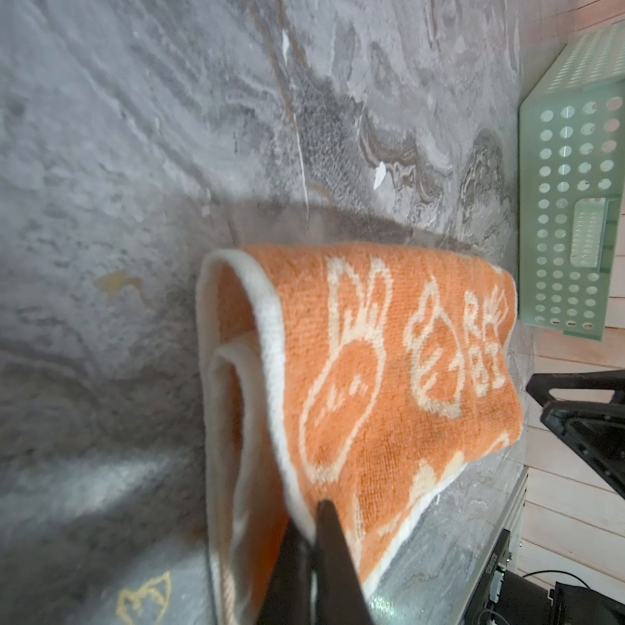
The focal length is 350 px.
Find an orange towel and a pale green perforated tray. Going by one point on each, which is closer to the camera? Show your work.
Orange towel: at (361, 394), depth ≈ 11.4 cm
Pale green perforated tray: at (579, 109), depth ≈ 28.8 cm
Compare the depths: 11.4 < 28.8
Answer: orange towel
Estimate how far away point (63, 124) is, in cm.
6.4
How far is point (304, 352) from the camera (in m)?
0.087
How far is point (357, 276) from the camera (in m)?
0.105
